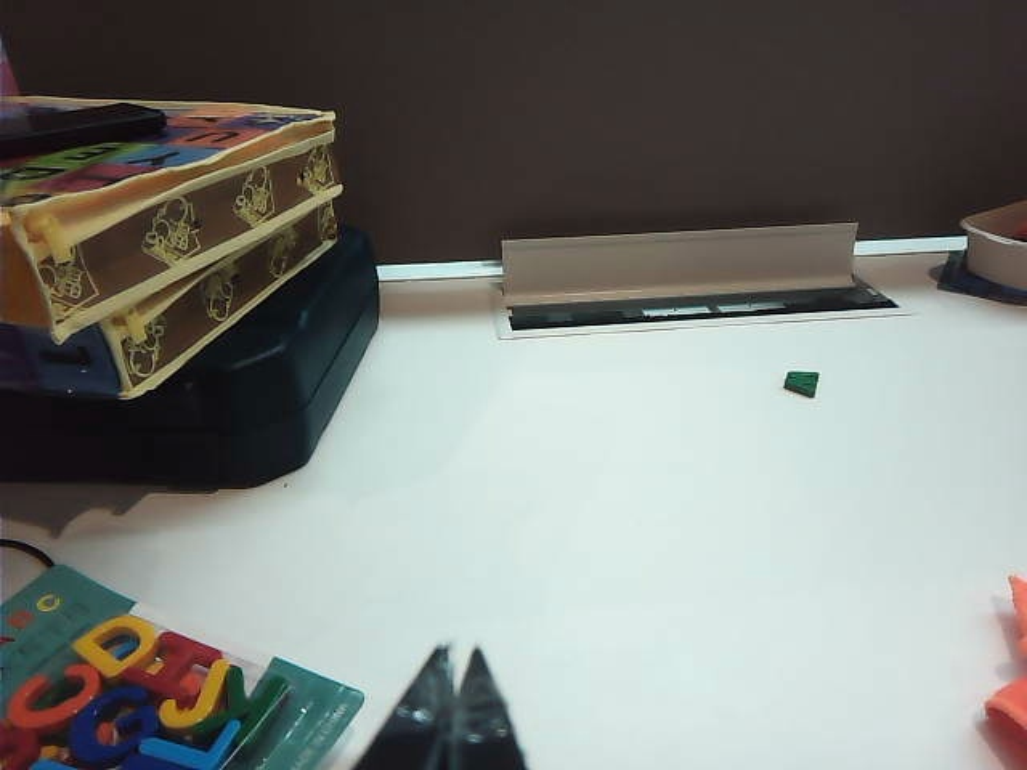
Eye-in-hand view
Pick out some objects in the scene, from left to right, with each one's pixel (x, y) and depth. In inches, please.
orange plastic object: [21, 713], 10.8 in
black remote: [32, 132], 17.0 in
colorful plastic letter pack: [90, 680], 11.3 in
orange plastic object: [106, 733], 10.6 in
orange plastic object: [191, 684], 11.5 in
black plastic case: [255, 405], 17.2 in
small green object: [804, 384], 22.3 in

